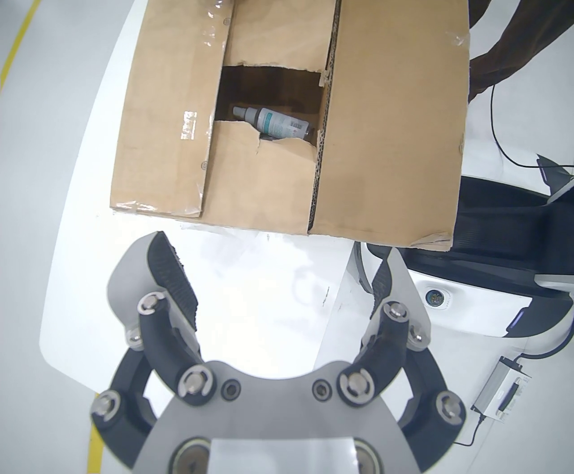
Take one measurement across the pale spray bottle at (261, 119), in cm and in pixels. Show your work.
True size ≈ 14.5 cm
Edges: (232, 110), (311, 136)
Apparent size = √((311 - 232)² + (136 - 110)²) = 83 px
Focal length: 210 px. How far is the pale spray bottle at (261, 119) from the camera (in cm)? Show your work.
Distance = focal length · true size / apparent size = 210 · 14.5 / 83 = 36.7 cm
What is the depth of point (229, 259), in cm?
40.1
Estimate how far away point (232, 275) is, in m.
0.400
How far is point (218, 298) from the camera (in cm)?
40.4
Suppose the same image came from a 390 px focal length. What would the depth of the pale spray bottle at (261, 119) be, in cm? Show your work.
Distance = focal length · true size / apparent size = 390 · 14.5 / 83 = 68.1 cm
